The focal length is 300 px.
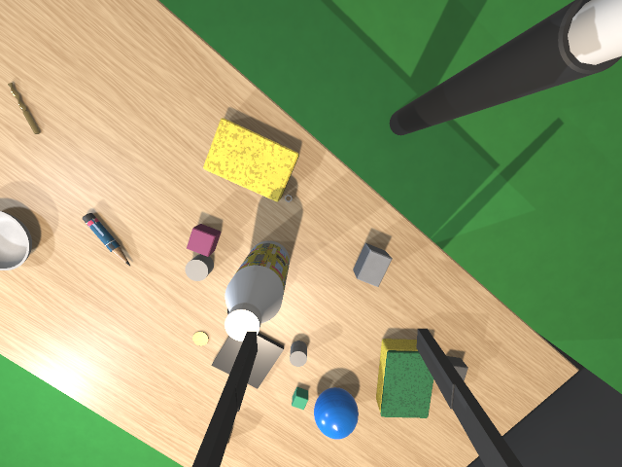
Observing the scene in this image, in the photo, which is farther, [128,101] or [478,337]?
[478,337]

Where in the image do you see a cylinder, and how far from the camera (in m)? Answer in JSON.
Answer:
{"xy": [298, 353], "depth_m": 0.434}

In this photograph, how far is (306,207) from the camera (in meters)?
0.41

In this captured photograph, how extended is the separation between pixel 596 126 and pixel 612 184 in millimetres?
236

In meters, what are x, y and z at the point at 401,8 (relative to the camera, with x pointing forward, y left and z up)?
(1.012, -0.308, 0.763)

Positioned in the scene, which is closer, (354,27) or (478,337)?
(478,337)

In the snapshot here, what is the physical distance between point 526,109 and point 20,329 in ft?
4.92

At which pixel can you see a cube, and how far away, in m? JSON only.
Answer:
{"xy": [203, 239], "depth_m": 0.391}

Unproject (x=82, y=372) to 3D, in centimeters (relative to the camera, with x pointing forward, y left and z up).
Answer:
(46.9, 35.9, -21.7)

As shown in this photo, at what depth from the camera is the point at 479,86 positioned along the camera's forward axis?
523 mm

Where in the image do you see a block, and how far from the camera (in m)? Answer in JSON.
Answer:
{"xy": [371, 265], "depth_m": 0.392}

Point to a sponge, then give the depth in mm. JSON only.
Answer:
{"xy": [250, 160], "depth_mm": 371}

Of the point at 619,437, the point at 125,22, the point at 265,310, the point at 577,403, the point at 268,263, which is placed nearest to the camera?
the point at 265,310

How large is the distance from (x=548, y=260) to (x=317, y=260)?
123.9 centimetres

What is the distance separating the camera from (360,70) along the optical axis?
105.4cm

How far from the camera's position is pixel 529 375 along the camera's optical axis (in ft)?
1.56

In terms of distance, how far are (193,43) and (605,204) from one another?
5.011 feet

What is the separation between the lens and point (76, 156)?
39.6cm

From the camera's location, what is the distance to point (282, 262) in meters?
0.37

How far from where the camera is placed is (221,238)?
0.42 metres

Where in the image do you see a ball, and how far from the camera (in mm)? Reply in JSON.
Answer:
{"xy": [335, 413], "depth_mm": 420}

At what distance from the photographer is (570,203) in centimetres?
116.4

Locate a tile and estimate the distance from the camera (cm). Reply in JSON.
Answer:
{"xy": [262, 360], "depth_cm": 45.6}
